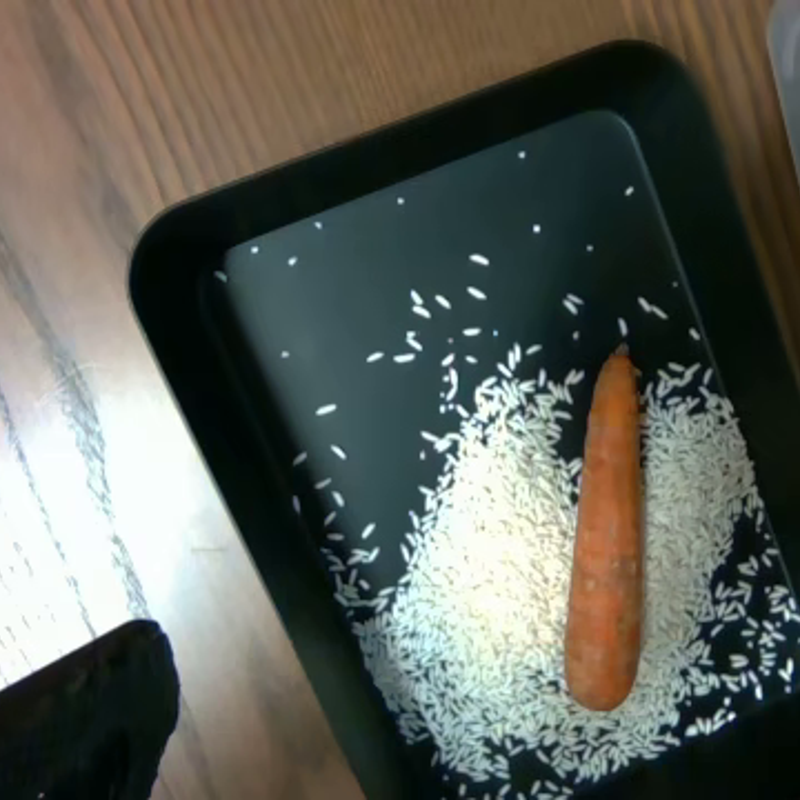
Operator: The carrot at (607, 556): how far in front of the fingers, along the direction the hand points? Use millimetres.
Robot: about 135 millimetres
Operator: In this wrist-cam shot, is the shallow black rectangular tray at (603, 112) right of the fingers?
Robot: yes
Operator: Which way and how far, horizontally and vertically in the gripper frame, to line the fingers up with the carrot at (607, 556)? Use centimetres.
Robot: right by 3.6 centimetres, then down by 9.0 centimetres
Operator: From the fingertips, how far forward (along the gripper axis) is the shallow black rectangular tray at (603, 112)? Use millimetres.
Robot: about 210 millimetres
